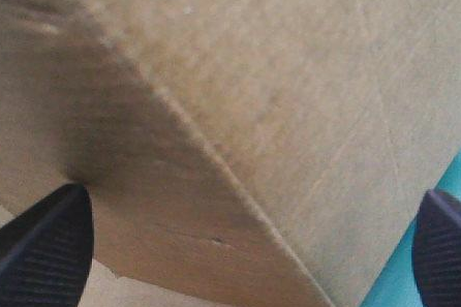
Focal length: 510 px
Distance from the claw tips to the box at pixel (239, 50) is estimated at 5.1 centimetres.
